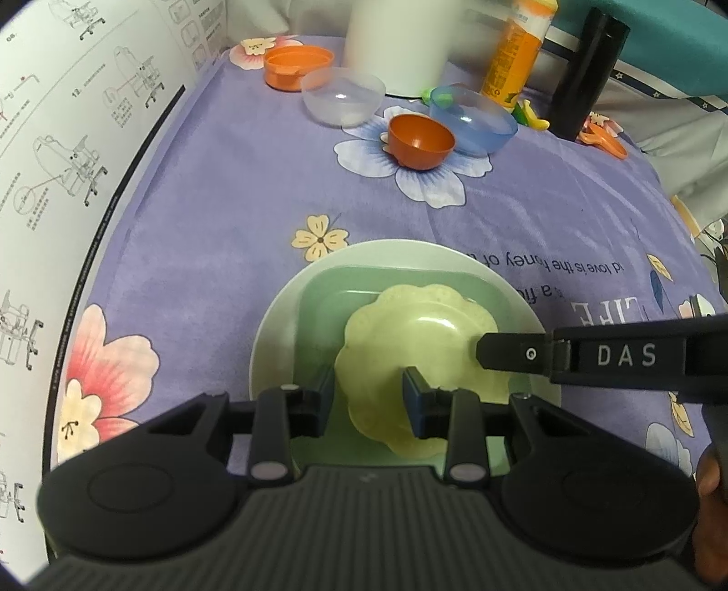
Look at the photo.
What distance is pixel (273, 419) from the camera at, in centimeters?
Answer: 8.2 cm
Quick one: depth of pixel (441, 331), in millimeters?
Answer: 176 mm
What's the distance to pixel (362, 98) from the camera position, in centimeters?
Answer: 35.2 cm
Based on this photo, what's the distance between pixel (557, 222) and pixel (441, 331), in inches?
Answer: 9.1 in
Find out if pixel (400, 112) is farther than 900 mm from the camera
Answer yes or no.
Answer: no
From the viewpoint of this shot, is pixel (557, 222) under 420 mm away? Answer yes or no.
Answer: yes
